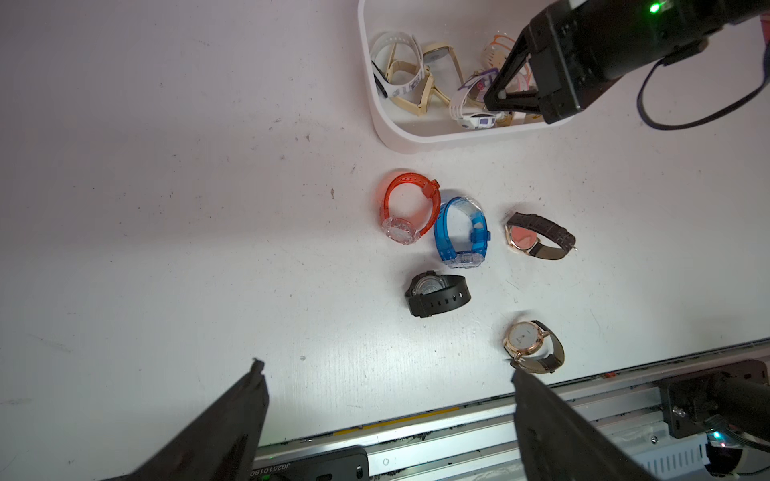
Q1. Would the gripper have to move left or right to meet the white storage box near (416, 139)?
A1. I'd say right.

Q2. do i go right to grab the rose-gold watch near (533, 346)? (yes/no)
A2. yes

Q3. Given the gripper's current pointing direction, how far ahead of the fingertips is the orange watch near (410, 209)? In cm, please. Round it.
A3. 23 cm.

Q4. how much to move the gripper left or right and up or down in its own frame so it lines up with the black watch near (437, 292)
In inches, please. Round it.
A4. The alignment correction needed for the black watch near (437, 292) in gripper coordinates is 2 in right and 3 in down.

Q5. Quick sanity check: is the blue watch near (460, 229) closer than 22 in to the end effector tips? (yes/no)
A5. yes

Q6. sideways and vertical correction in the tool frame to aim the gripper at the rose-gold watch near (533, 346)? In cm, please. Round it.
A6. To center the rose-gold watch near (533, 346) on the tool axis, the gripper moves 16 cm right and 14 cm down.

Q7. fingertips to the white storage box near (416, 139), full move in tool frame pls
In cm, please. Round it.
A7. Move 3 cm right, 5 cm up and 21 cm forward.

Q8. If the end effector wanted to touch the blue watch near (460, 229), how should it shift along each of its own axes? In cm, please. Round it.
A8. The hand-frame displacement from the fingertips to the blue watch near (460, 229) is 9 cm right, 5 cm down and 23 cm forward.

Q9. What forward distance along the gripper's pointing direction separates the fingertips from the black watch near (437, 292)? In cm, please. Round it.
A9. The black watch near (437, 292) is 14 cm ahead.

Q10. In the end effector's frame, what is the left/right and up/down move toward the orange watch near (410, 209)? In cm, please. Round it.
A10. To center the orange watch near (410, 209) on the tool axis, the gripper moves 3 cm right and 3 cm down.

